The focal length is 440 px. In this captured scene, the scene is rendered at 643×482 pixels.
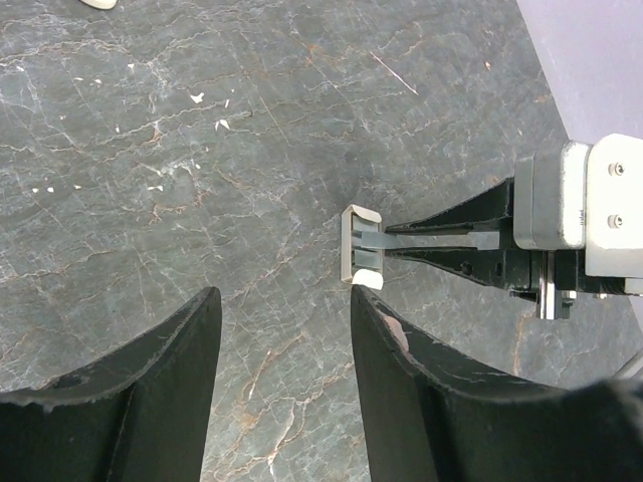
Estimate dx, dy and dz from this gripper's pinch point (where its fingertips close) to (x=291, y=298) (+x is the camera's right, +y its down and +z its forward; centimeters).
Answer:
(-0.8, 2.1, 15.2)

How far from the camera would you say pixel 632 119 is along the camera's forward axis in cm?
65.4

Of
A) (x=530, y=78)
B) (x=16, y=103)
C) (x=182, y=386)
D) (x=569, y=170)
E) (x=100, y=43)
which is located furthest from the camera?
(x=530, y=78)

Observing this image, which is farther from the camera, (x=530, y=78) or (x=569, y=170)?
(x=530, y=78)

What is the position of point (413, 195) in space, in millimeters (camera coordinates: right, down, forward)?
(85, -43, 413)

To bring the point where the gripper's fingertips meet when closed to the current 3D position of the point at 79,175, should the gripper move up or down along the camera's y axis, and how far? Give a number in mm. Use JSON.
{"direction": "up", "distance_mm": 56}

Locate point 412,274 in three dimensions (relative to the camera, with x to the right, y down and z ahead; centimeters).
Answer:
(7.8, 2.9, 38.3)

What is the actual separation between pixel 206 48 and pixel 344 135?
0.132 metres

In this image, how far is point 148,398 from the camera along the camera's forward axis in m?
0.069

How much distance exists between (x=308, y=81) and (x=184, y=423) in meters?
0.327

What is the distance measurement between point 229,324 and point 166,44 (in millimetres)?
196

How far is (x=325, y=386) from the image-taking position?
0.298 m

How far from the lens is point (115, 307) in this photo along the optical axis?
0.750ft

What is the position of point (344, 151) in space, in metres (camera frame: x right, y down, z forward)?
(0.018, -0.076, 0.371)

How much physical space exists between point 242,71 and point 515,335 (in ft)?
1.194

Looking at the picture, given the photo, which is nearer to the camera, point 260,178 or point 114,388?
point 114,388

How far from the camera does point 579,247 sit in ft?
0.564

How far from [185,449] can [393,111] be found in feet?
1.276

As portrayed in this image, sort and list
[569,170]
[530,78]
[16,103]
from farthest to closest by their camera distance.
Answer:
[530,78] → [16,103] → [569,170]

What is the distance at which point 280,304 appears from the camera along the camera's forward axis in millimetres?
293

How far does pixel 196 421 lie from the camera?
0.104 meters

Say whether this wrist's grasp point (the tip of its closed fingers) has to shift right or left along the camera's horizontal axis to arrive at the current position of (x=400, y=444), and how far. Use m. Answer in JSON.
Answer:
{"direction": "right", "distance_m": 0.028}

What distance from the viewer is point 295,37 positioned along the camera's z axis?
14.64 inches

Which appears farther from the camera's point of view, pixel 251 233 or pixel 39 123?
pixel 251 233

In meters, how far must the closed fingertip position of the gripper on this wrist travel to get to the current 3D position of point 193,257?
0.133

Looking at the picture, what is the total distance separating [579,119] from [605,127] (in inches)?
1.44

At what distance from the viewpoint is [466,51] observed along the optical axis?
1.826 feet
